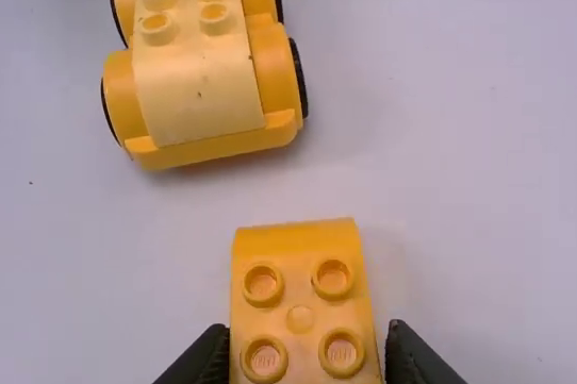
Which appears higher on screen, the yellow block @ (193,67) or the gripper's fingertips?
the yellow block @ (193,67)
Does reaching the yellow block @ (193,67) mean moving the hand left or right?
left
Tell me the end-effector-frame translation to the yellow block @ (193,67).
1.2 inches to the left, 2.1 inches up and 1.7 inches forward
